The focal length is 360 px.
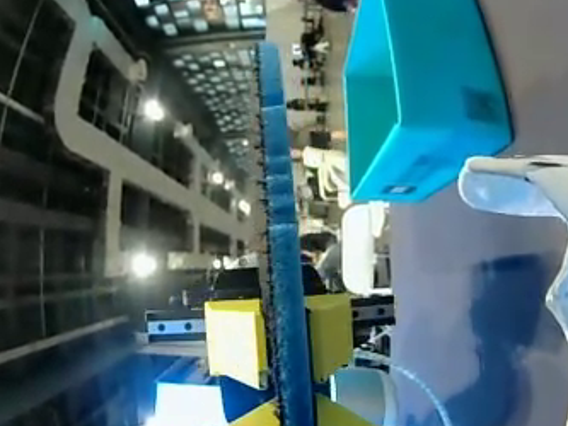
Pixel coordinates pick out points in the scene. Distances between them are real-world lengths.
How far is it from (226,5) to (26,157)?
14.534ft

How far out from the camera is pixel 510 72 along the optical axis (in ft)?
1.104

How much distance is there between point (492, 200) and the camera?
144 millimetres

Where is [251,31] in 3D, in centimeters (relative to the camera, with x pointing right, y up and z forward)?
(-69.3, 375.1, 669.6)

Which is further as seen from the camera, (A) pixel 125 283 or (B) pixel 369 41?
(A) pixel 125 283

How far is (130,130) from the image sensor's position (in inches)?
257.39

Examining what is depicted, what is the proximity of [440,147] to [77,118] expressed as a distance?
19.833 feet

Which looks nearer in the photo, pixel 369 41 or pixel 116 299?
pixel 369 41

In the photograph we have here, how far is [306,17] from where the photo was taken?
6.298 meters

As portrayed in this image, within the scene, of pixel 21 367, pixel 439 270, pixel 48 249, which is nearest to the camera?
pixel 439 270

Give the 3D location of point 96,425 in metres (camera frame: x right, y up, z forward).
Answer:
(-3.453, -3.627, 4.946)

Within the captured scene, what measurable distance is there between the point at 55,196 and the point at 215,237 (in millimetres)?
3567

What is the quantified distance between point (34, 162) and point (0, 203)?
0.839m

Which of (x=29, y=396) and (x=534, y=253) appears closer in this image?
(x=534, y=253)

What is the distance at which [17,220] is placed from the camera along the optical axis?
399.7 centimetres

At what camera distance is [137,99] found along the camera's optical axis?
660.3cm

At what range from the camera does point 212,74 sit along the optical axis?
286.75 inches

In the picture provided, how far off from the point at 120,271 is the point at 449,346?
6.604 m

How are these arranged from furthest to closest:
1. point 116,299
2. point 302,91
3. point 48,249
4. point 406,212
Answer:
point 302,91 → point 116,299 → point 48,249 → point 406,212

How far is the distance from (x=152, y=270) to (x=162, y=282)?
32.8cm

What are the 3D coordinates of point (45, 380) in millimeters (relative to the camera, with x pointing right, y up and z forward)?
(-3688, -2364, 4114)

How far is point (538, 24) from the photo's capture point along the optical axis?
0.266 metres

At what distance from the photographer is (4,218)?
3762 millimetres
